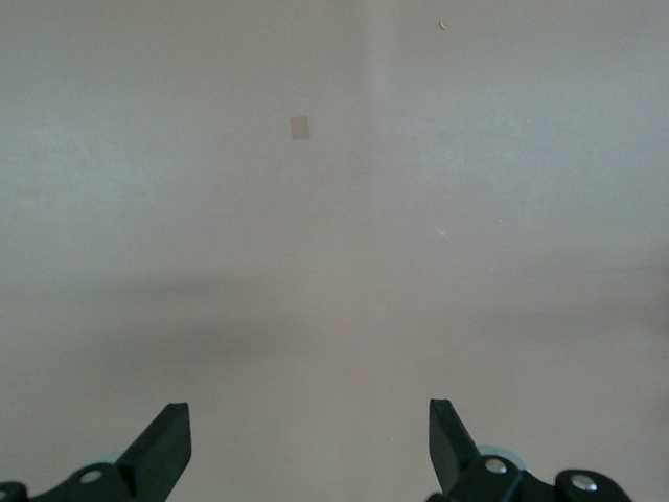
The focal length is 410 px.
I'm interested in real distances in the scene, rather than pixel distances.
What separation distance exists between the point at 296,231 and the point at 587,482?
0.495 meters

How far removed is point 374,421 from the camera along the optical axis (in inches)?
23.90

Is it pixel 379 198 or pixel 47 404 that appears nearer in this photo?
pixel 379 198

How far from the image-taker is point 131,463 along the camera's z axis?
0.115 meters

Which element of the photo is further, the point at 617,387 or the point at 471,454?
the point at 617,387

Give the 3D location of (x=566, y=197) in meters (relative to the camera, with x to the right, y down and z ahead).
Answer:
(0.319, -0.082, 0.562)

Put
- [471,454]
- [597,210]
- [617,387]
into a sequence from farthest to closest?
[617,387] > [597,210] > [471,454]

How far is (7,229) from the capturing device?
0.564m

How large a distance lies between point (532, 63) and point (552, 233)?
0.232 meters

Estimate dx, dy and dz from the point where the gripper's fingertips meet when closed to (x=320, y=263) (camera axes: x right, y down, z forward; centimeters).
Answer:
(-1.4, -5.2, 40.9)

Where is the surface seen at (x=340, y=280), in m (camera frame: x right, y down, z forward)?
(0.004, 0.036, 0.577)

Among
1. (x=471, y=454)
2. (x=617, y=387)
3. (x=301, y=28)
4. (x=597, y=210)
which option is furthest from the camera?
(x=617, y=387)

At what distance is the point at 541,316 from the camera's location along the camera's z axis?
0.585 metres

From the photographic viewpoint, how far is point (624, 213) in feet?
1.853

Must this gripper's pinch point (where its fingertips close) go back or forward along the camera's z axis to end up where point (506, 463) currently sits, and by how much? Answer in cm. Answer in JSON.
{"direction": "back", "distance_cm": 5.3}

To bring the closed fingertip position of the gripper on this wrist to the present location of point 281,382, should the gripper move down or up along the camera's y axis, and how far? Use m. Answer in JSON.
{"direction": "down", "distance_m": 0.125}

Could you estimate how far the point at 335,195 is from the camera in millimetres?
560

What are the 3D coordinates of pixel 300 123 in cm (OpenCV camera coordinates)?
(-5.0, -17.8, 54.7)

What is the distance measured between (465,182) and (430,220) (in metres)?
0.071

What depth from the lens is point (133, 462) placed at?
0.114 m

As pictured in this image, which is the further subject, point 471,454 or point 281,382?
point 281,382

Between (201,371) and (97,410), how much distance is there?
0.170m

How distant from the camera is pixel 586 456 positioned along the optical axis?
0.616 m

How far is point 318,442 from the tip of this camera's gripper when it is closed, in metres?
0.499

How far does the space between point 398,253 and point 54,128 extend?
501 millimetres

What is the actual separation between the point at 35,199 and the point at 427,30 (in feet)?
1.910

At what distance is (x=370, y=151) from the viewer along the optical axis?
21.74 inches
